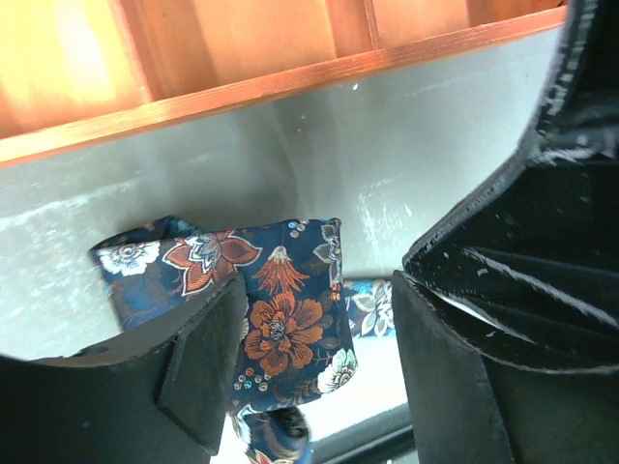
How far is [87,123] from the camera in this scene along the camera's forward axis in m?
0.130

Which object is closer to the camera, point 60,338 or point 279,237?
point 279,237

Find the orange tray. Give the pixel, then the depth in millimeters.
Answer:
(242, 87), 137 millimeters

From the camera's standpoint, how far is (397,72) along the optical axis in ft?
0.643

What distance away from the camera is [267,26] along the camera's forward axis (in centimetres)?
17.5

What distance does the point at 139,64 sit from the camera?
0.551ft

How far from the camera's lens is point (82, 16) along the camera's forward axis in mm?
159

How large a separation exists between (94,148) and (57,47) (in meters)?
0.043

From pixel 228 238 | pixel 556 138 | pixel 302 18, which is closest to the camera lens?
pixel 556 138

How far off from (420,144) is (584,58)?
14.7 centimetres

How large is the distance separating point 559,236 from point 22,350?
23.9 centimetres

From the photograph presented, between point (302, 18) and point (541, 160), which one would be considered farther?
point (302, 18)

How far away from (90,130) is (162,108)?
0.084 ft

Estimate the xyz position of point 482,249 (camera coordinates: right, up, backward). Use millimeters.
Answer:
(52, -5, -117)

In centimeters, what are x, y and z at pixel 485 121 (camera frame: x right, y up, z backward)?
(9.7, 6.3, -21.3)

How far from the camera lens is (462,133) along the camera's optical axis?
0.212 metres

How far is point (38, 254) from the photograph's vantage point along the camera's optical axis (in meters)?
0.181

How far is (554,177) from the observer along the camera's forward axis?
84 millimetres
